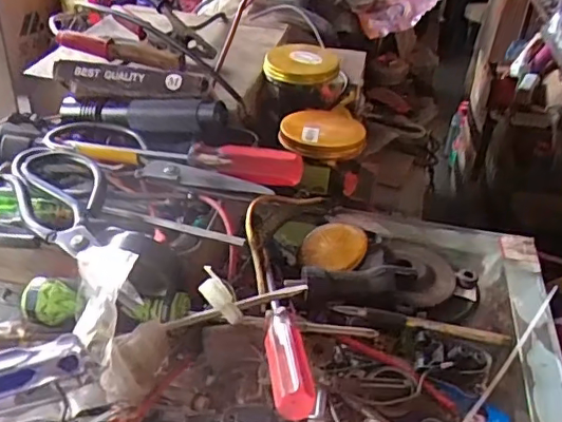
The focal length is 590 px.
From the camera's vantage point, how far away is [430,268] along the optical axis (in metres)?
0.48

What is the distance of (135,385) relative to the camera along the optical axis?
0.34m

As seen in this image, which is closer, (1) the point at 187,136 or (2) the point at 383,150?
(1) the point at 187,136

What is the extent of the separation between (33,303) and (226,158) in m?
0.18

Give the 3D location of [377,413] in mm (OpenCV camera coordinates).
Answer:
(59, 124, 361)

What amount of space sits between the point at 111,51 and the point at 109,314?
348 mm

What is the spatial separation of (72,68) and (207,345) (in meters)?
0.30

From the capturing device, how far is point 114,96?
20.97 inches

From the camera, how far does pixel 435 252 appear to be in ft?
1.69

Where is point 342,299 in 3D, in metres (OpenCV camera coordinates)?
(0.045, 0.064, 0.426)

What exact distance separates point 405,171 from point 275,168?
1.470 ft

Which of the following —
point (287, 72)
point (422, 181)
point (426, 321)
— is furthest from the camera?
point (422, 181)

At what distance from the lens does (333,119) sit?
1.982 ft

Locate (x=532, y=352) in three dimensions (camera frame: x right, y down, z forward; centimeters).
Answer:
(18.8, 10.6, 43.9)

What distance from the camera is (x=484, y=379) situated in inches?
15.77

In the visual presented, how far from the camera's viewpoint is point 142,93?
52.2 cm

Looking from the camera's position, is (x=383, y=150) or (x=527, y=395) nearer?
(x=527, y=395)

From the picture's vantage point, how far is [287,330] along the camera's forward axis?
347 mm

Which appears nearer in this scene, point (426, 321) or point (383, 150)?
point (426, 321)

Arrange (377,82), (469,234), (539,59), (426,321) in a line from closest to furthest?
(426,321) → (469,234) → (377,82) → (539,59)

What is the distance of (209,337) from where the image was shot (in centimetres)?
37.4

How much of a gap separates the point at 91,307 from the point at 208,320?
0.237 feet

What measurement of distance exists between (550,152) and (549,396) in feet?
5.88
